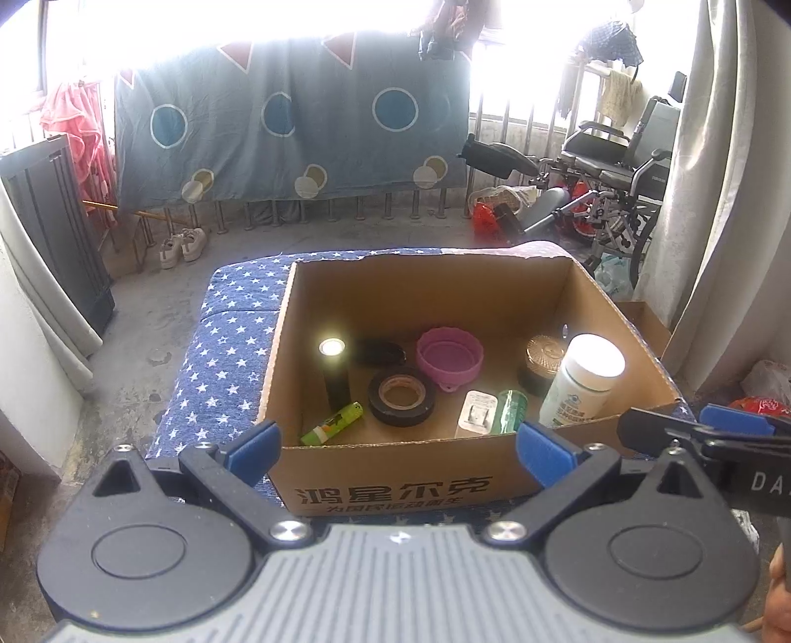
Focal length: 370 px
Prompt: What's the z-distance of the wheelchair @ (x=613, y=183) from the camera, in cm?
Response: 114.7 centimetres

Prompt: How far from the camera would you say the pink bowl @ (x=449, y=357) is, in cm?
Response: 41.5 centimetres

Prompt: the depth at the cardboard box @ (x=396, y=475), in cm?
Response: 23.0 centimetres

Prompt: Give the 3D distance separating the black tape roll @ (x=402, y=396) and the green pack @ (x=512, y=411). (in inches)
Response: 4.4 inches

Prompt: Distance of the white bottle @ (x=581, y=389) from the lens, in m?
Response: 0.271 metres

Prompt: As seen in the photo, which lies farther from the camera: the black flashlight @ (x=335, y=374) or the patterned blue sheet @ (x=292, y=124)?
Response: the patterned blue sheet

